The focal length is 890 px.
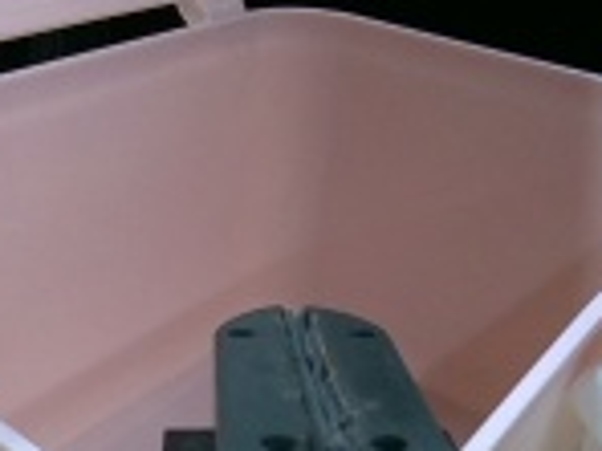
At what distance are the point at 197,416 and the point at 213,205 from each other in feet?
0.247

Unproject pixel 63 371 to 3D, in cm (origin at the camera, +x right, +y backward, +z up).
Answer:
(-7.6, -27.4, -4.7)

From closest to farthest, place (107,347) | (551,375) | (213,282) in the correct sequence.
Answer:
(551,375)
(107,347)
(213,282)

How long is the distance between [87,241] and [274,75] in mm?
95

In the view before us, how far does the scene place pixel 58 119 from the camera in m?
0.243

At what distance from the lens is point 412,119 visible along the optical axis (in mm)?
307

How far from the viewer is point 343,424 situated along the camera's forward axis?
0.281 feet

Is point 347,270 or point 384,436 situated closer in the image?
point 384,436

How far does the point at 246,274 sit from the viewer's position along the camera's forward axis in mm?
344

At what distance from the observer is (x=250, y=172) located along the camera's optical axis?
32.8 cm

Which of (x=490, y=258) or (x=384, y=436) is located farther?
(x=490, y=258)

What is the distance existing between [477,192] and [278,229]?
82 millimetres

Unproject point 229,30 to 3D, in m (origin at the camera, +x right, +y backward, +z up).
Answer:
(-0.024, -0.297, 0.063)

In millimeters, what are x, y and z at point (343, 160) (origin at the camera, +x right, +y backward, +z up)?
(15, -329, 23)

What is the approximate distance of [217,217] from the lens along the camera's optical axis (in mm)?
322

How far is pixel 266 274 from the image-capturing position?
35.1 centimetres

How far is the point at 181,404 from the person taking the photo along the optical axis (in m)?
0.309

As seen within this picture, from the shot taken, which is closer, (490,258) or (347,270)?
(490,258)

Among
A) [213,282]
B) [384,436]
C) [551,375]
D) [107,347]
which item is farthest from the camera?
[213,282]

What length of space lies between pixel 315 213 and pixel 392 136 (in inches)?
1.85

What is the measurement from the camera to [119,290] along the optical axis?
0.286m

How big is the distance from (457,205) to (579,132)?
49 mm

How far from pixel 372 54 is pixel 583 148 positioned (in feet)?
0.253
